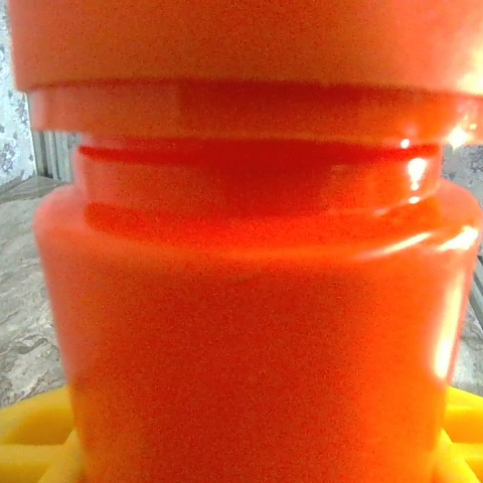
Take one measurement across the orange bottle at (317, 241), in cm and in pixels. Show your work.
Actual span ≈ 5.6 cm
Edge pixels: (38, 241), (478, 241)
Span in the image = 478 - 38 = 440 px
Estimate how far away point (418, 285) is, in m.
0.05
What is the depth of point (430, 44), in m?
0.04
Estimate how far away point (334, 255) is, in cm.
4.5
